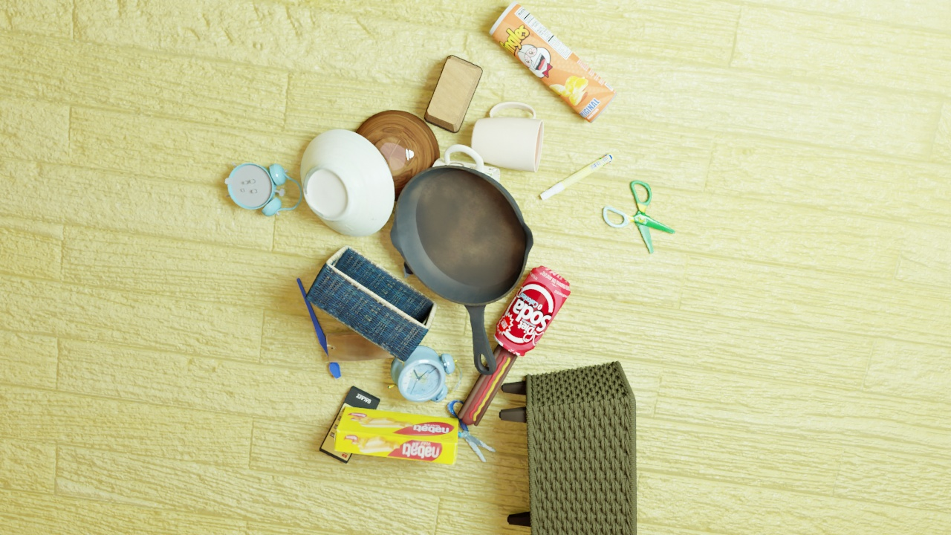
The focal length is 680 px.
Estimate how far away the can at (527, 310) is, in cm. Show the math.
Edge pixels: (556, 273), (506, 350)
Actual size across the line of sight: about 15.2 cm
Size in pixels = sqrt((556 - 506)^2 + (350 - 273)^2) = 92 px
Distance from the camera = focal length * actual size / size in pixels = 680 * 15.2 / 92 = 112.3 cm
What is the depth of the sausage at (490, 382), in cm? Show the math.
Edge pixels: (507, 351), (465, 424)
Actual size across the line of sight: about 14.4 cm
Size in pixels = sqrt((507 - 465)^2 + (424 - 351)^2) = 84 px
Distance from the camera = focal length * actual size / size in pixels = 680 * 14.4 / 84 = 116.6 cm
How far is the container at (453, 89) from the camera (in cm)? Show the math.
Edge pixels: (466, 60), (439, 127)
Actual size across the line of sight: about 11.3 cm
Size in pixels = sqrt((466 - 439)^2 + (127 - 60)^2) = 72 px
Distance from the camera = focal length * actual size / size in pixels = 680 * 11.3 / 72 = 106.7 cm
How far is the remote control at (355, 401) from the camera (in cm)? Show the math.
Edge pixels: (366, 392), (333, 457)
Actual size across the line of sight: about 12.9 cm
Size in pixels = sqrt((366 - 333)^2 + (457 - 392)^2) = 73 px
Distance from the camera = focal length * actual size / size in pixels = 680 * 12.9 / 73 = 120.2 cm
